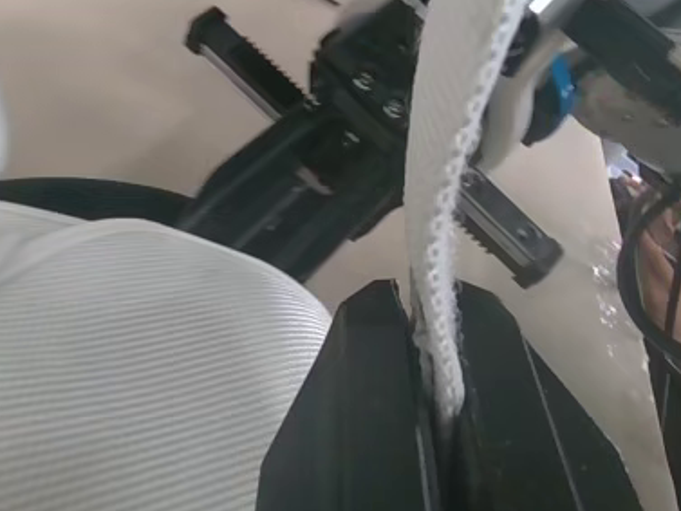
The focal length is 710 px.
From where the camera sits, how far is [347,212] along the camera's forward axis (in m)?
0.182

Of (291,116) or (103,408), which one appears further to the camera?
(291,116)

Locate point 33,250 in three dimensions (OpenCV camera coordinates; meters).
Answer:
(-0.061, -0.001, 0.142)

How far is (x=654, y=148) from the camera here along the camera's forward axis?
26.8 cm

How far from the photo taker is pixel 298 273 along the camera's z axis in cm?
17.8

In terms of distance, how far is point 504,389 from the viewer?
2.59 inches

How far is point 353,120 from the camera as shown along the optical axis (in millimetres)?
181

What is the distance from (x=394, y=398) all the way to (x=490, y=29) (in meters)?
0.034

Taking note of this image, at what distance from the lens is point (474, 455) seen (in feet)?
0.200

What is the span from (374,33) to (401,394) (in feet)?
0.447

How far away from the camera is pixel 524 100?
0.616 feet

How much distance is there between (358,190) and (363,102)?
0.073 ft

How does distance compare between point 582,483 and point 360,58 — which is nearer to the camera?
point 582,483

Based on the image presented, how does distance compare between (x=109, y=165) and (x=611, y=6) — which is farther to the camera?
(x=109, y=165)

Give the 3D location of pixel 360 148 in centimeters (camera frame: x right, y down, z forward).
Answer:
(0.5, -2.8, 18.5)

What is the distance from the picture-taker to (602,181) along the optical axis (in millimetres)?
560

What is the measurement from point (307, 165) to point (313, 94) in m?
0.019

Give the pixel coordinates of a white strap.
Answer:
(465, 109)
